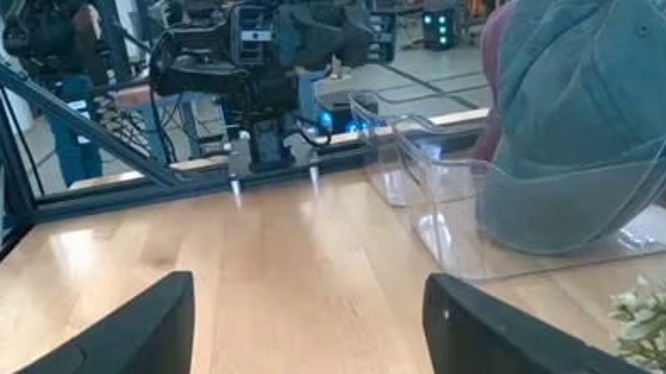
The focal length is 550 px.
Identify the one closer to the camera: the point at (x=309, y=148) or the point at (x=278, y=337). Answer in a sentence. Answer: For the point at (x=309, y=148) versus the point at (x=278, y=337), closer to the camera is the point at (x=278, y=337).
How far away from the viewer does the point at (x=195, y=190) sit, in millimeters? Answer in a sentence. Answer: From the lens, the point at (x=195, y=190) is about 766 millimeters away.
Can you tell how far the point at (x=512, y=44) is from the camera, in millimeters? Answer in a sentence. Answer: The camera is separated from the point at (x=512, y=44) by 487 millimeters.
